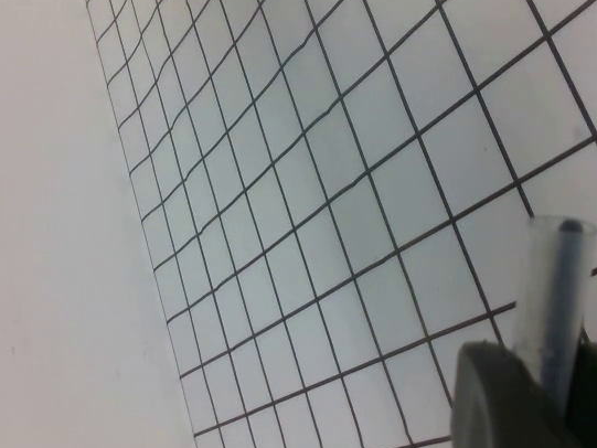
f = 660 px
Q1. In this picture, how far from the camera is the surface at (329, 236)?
A1. 52.2 cm

Q2. Of the surface at (400, 36) and the surface at (14, 284), which sits deeper in the scene?
A2. the surface at (14, 284)

Q3. What's the camera depth reading for the surface at (351, 80)?
A3. 50.3 cm

Q4. Is it more than 40 cm from the camera to the surface at (210, 441)?
A4. yes

Q5. What distance separates the surface at (191, 46) from the camera?
A5. 70.0 cm

